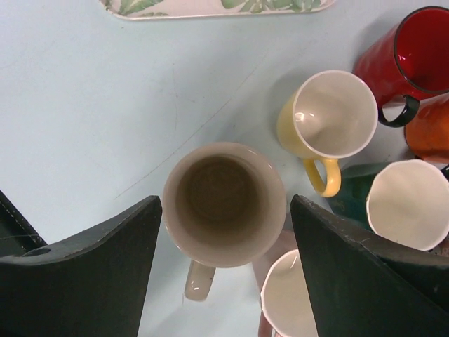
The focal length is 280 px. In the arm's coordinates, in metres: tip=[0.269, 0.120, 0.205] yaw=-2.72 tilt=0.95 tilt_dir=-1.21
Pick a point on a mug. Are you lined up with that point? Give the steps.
Mug: pixel (225, 200)
Going straight down, the gripper lands at: (214, 193)
Gap right in the picture ~ 0.014 m
Gap up in the picture ~ -0.008 m
Picture right, in the arm's axes = (cos(yaw), sin(yaw)) = (cos(-2.72), sin(-2.72)) = (-0.912, -0.409)
Picture up, in the arm's axes = (-sin(yaw), cos(yaw)) = (0.409, -0.912)
Move = gap right * picture right + gap up * picture up = 0.014 * (-0.912, -0.409) + (-0.008) * (0.409, -0.912) = (-0.016, 0.002) m
Target = tip + move = (0.269, 0.120) + (-0.016, 0.002) = (0.253, 0.122) m
Length of the move = sqrt((-0.016)**2 + 0.002**2) = 0.016 m
Lined up (within 0.02 m)? 0.016 < 0.02, so yes
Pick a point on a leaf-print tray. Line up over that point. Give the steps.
Leaf-print tray: pixel (131, 10)
Going straight down, the gripper lands at: (214, 193)
Gap right in the picture ~ -0.101 m
Gap up in the picture ~ 0.224 m
Picture right, in the arm's axes = (cos(yaw), sin(yaw)) = (cos(-2.72), sin(-2.72)) = (-0.912, -0.409)
Picture up, in the arm's axes = (-sin(yaw), cos(yaw)) = (0.409, -0.912)
Move = gap right * picture right + gap up * picture up = -0.101 * (-0.912, -0.409) + 0.224 * (0.409, -0.912) = (0.184, -0.163) m
Target = tip + move = (0.269, 0.120) + (0.184, -0.163) = (0.453, -0.043) m
Length of the move = sqrt(0.184**2 + (-0.163)**2) = 0.246 m
Lined up already (within 0.02 m)? 0.246 >= 0.02, so no
